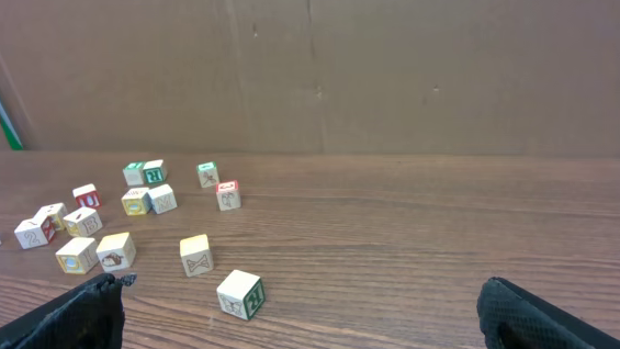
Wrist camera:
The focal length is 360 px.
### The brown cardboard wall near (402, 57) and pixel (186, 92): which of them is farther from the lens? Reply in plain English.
It's pixel (186, 92).

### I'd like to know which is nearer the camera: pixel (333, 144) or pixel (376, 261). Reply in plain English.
It's pixel (376, 261).

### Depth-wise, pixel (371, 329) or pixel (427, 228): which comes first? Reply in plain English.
It's pixel (371, 329).

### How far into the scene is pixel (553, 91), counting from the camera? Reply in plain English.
Somewhere near 50.9 cm.

